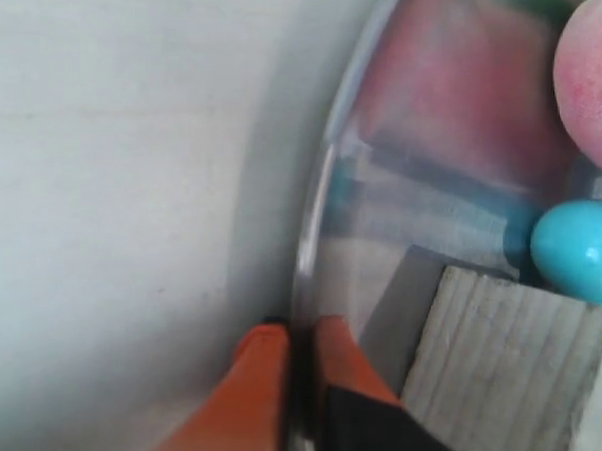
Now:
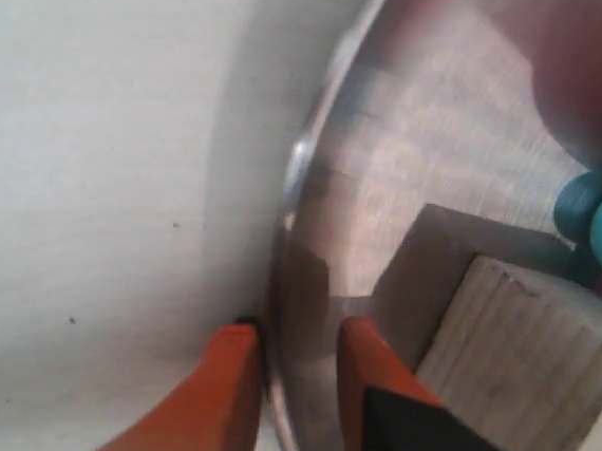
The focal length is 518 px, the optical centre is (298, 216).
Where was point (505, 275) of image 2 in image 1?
moved
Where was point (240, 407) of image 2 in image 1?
on the gripper
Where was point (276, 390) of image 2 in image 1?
moved
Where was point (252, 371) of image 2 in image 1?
on the gripper
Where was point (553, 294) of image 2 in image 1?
moved
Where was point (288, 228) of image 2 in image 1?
moved
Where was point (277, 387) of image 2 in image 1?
moved
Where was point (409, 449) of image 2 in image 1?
on the gripper
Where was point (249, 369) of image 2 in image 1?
on the gripper
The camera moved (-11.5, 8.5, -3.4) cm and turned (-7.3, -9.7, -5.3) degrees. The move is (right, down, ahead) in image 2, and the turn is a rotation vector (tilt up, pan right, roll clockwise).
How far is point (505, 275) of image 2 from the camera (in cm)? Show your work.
In image 1: it moved, so can't triangulate
Depth by eye ≈ 11.9 cm
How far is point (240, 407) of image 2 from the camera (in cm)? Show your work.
In image 1: it moves with the camera, so can't triangulate
Depth by eye ≈ 9.5 cm
